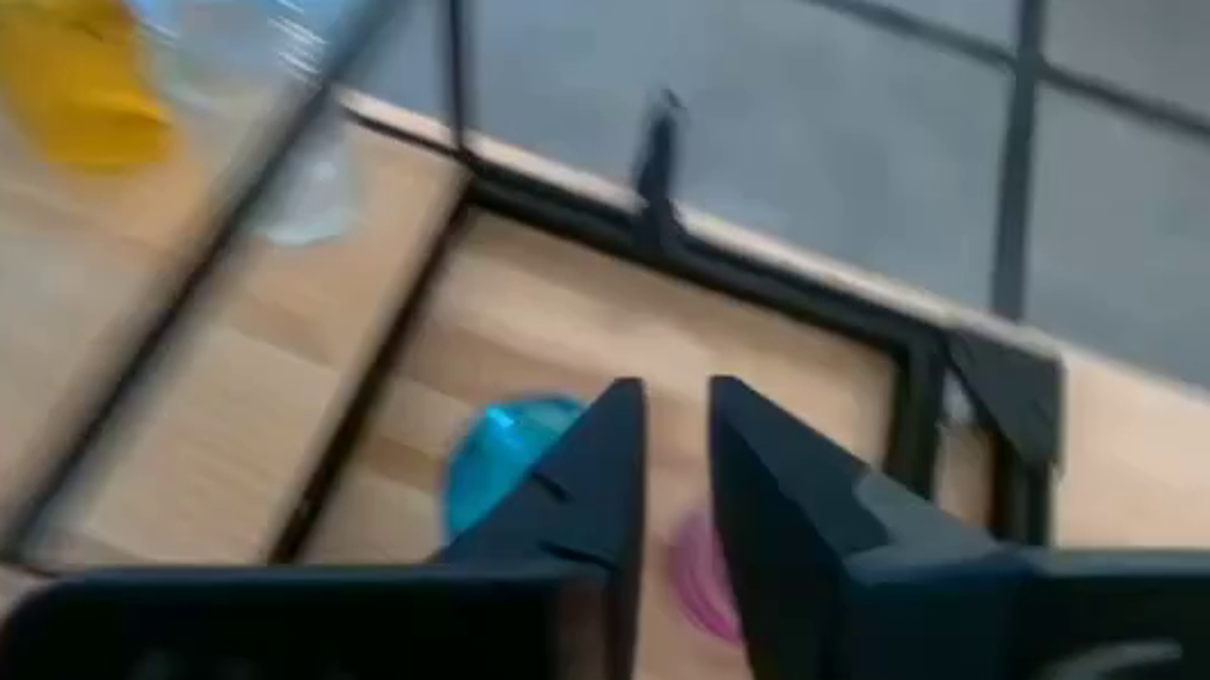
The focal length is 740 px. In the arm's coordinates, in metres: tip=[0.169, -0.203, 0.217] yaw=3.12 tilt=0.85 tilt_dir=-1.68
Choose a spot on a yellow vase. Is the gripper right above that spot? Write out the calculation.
Yellow vase: pixel (35, 10)
Where the gripper would land: (590, 565)
Offset right in the image ≈ -0.202 m
Offset up in the image ≈ 0.165 m
Image right, in the arm's axes = (cos(yaw), sin(yaw)) = (cos(3.12), sin(3.12)) = (-1.000, 0.022)
Image up, in the arm's axes = (-sin(yaw), cos(yaw)) = (-0.022, -1.000)
Move = offset right × image right + offset up × image up = -0.202 × (-1.000, 0.022) + 0.165 × (-0.022, -1.000) = (0.198, -0.169) m
Target = tip + move = (0.169, -0.203) + (0.198, -0.169) = (0.367, -0.372) m
Length of the move = √(0.198² + (-0.169)²) = 0.260 m
Lined up (within 0.02 m)? 0.260 ≥ 0.02, so no
